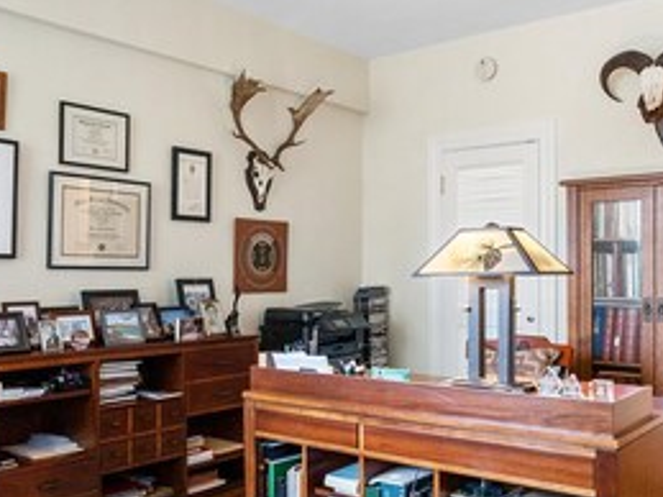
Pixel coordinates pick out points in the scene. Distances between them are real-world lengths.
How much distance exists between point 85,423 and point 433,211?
2681mm

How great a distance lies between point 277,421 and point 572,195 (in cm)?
226

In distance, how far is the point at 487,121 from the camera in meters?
4.82

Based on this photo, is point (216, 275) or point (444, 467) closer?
point (444, 467)

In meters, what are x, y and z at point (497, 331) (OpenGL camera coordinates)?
(0.53, -0.26, -2.31)

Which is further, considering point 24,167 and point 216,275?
point 216,275

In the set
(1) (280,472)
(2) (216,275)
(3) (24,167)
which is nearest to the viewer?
(1) (280,472)

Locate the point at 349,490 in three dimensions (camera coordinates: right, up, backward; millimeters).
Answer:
(67, -815, -2482)

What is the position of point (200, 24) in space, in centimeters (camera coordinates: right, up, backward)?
(-73, 128, -431)

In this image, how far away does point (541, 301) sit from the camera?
454cm

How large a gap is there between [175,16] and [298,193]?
1.41m

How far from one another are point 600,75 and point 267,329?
8.26 feet

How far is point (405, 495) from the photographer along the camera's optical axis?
2.32 metres

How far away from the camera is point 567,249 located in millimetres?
4115

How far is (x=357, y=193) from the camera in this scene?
17.9 ft

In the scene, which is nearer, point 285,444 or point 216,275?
point 285,444

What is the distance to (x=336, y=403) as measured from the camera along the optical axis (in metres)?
2.49

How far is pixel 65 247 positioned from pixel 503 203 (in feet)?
8.69

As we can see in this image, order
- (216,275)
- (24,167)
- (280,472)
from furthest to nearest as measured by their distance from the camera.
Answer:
(216,275), (24,167), (280,472)

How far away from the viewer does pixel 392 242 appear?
209 inches

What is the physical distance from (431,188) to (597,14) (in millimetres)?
1528

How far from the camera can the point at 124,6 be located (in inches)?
155

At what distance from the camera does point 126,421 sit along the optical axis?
351 cm
